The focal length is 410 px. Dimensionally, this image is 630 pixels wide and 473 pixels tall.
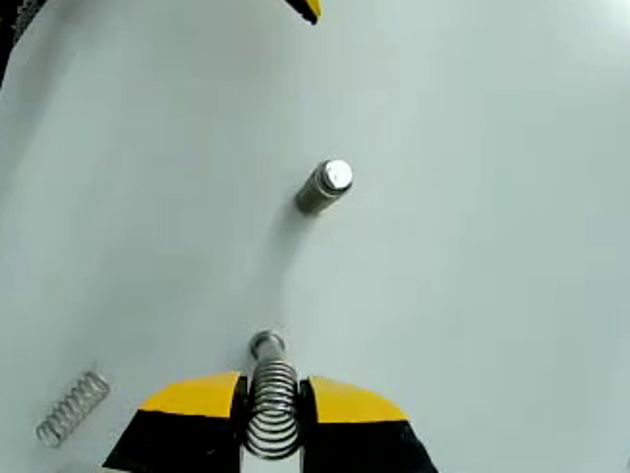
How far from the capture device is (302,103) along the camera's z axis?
22.1 cm

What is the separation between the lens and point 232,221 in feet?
0.682

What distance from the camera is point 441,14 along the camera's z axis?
24.8 centimetres

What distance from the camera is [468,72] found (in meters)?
0.246

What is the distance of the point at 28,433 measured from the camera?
0.569ft

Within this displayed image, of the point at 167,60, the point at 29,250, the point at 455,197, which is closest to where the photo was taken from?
the point at 29,250

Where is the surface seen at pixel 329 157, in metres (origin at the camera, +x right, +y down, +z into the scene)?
(0.008, -0.043, 0.221)

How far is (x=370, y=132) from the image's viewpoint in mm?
227

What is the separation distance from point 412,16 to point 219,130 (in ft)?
0.504

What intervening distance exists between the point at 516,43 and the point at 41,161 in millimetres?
334

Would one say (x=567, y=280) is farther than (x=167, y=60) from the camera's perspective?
Yes

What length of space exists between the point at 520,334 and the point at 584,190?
0.118 metres

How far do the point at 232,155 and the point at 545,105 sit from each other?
0.744ft

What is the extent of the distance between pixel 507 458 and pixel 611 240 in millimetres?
175

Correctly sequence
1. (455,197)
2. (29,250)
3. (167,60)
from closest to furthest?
(29,250) < (167,60) < (455,197)

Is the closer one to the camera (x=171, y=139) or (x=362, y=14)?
(x=171, y=139)

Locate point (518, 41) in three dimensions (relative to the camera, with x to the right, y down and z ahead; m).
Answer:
(0.161, -0.141, 0.260)

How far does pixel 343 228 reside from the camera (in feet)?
0.717

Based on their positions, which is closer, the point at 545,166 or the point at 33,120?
the point at 33,120

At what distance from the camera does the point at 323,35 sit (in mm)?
229

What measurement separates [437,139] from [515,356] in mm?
145

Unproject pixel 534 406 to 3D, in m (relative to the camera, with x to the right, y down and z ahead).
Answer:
(0.150, 0.118, 0.233)

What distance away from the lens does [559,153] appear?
25.5cm
